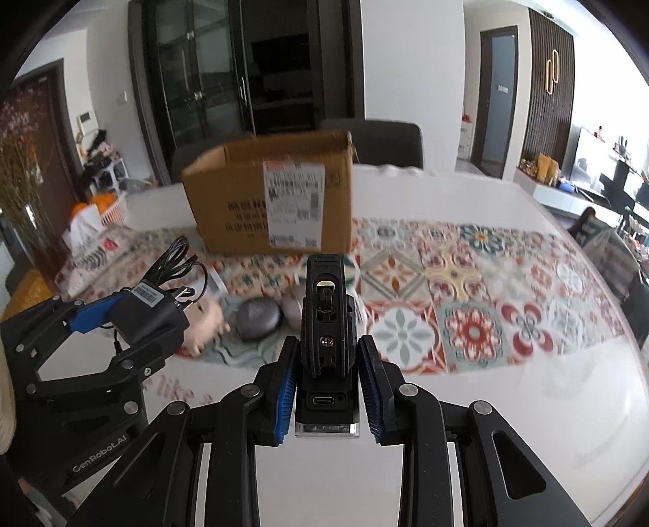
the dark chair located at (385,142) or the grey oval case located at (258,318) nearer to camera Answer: grey oval case
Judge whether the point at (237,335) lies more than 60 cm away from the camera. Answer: No
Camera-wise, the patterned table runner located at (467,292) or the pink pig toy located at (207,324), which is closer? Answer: pink pig toy
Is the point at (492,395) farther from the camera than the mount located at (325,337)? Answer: Yes
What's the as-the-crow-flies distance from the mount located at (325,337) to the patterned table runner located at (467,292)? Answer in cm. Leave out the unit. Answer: 28.6
